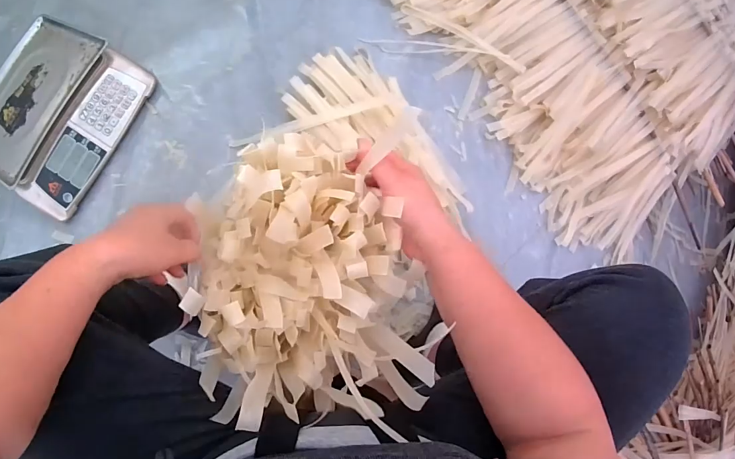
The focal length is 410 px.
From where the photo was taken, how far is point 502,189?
0.809 m

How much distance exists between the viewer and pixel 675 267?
908 mm

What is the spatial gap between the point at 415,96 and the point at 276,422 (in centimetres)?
68.5

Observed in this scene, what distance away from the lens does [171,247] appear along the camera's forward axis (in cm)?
32.0

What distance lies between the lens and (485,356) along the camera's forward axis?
0.317m

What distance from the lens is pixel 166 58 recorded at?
0.711 m

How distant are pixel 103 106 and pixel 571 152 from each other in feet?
3.160

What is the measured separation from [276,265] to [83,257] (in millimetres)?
191

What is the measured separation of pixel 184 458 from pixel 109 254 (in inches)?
7.42

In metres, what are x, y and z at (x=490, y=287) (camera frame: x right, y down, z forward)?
(0.103, 0.046, 0.326)

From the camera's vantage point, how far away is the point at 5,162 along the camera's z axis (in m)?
0.524

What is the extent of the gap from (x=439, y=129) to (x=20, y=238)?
35.60 inches

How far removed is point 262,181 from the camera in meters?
0.330

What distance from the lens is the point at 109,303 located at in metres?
0.370

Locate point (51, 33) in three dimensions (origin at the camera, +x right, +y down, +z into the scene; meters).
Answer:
(-0.612, -0.421, 0.564)

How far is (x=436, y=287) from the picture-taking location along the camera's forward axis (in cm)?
36.0

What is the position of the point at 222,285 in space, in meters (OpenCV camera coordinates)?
(-0.136, 0.053, 0.364)
